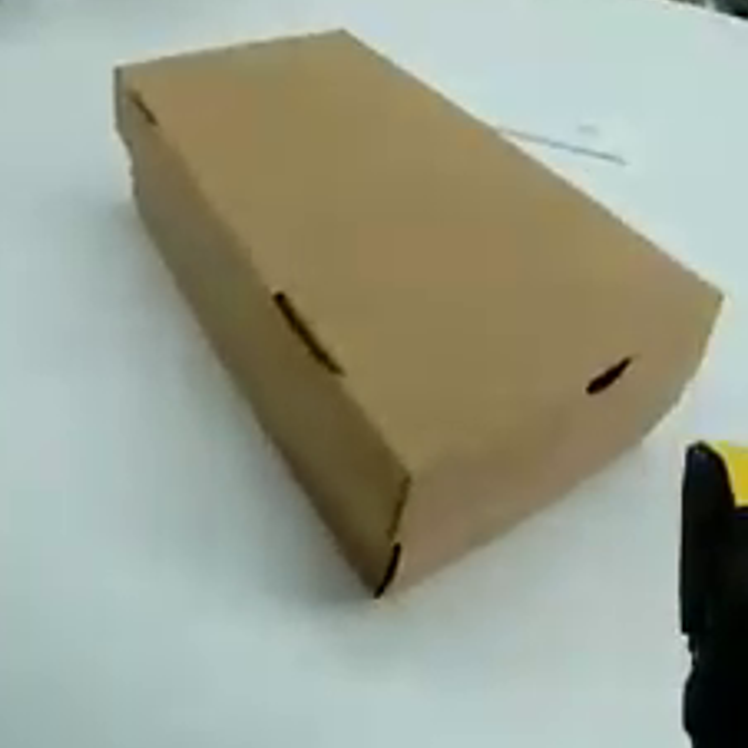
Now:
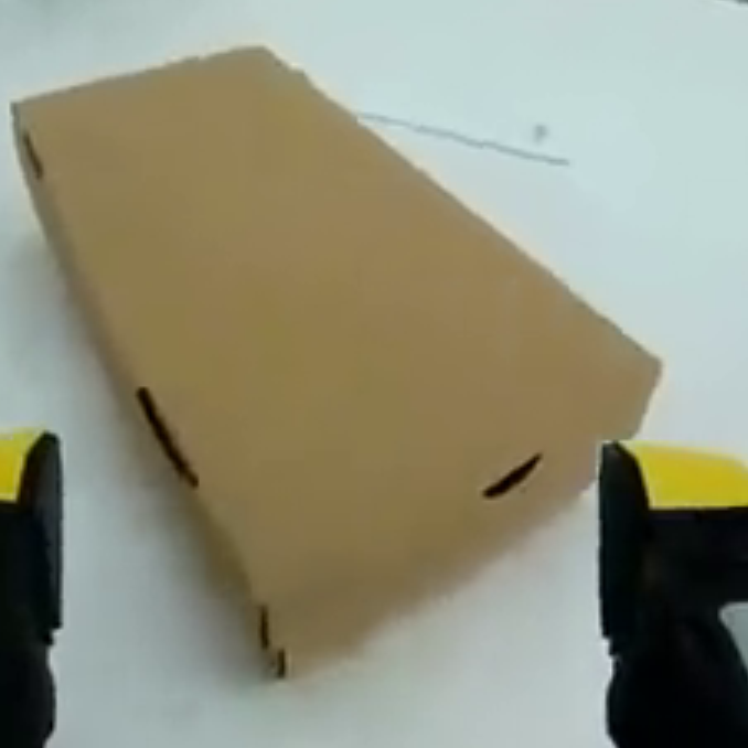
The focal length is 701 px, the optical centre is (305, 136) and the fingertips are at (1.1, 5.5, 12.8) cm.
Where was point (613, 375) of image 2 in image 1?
[683, 299]
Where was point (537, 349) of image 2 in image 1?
[618, 275]
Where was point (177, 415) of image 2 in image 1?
[313, 315]
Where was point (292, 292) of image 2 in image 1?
[403, 222]
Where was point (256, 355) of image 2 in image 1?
[378, 269]
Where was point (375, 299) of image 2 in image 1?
[476, 231]
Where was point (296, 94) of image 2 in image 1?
[382, 69]
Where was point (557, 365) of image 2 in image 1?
[636, 289]
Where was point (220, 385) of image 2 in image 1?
[348, 291]
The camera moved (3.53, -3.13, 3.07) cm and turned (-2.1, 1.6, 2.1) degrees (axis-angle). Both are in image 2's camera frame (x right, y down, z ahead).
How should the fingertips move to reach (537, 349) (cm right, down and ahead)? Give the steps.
Match in image 1: (618, 275)
Lens distortion: large, but it has little effect on this depth
Without the rotation = (618, 275) rotated by (2.1, -1.6, -2.1) degrees = (597, 236)
Parallax in y = 236 − 349 = -113 px
Pixels from centre = 236 − 136 = 100 px
Depth = (focal length × move down − pixels from centre × move ahead) ÷ parallax = (701 × (-3.13) − 100 × 3.07) ÷ (-113) = (-2194.13 − 307) ÷ (-113) = -2501.13 ÷ (-113) = 22.1 cm
Right of the camera ≈ 7.9 cm
Down from the camera ≈ 7.2 cm
From the fingertips = (right, down, depth) − fingertips = (7.9, 7.2, 22.1) − (1.1, 5.5, 12.8) = (6.8, 1.7, 9.3) cm
If I closed now, would that point be between the fingertips? no
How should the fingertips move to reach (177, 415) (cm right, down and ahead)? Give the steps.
Match in image 1: (313, 315)
Lens distortion: too large to triangulate
Estimated depth ≈ 18.9 cm
Right of the camera ≈ -3.7 cm
Down from the camera ≈ 8.1 cm
From the fingertips = (right, down, depth) − fingertips = (-3.7, 8.1, 18.9) − (1.1, 5.5, 12.8) = (-4.8, 2.6, 6.1) cm
If I closed now, would that point be between the fingertips? no
